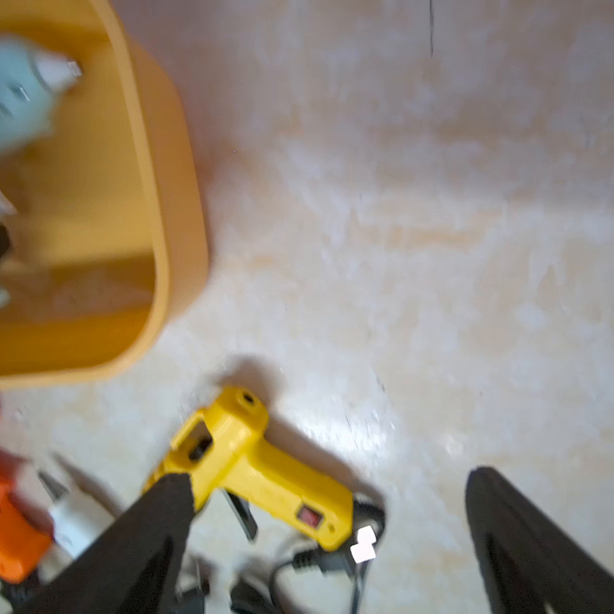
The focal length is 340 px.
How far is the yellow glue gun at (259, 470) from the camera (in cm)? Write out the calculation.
Real size ~ 11.8 cm
Edges: (178, 431), (352, 515)
Apparent size = sqrt((352 - 178)**2 + (515 - 431)**2) = 193 px
Depth = focal length * real size / apparent size = 340 * 11.8 / 193 = 20.8 cm
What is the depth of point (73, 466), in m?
0.25
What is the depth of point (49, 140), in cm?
20.9
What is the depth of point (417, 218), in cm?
19.3
